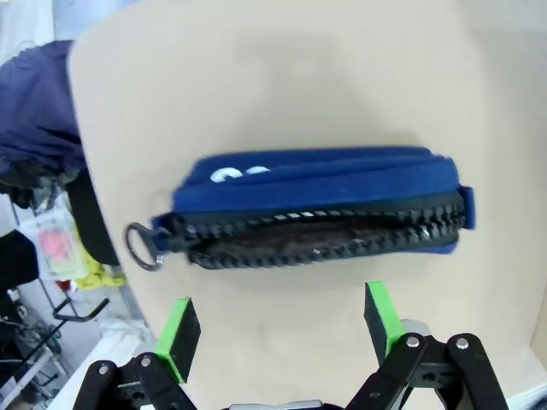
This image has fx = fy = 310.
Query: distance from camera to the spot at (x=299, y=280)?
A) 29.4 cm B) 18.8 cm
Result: A
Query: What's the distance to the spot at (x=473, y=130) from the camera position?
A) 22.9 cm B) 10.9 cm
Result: A
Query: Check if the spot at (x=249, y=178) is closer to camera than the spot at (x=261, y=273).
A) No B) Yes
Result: B
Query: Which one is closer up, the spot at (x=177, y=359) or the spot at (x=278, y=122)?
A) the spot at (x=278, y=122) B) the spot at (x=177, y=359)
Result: B
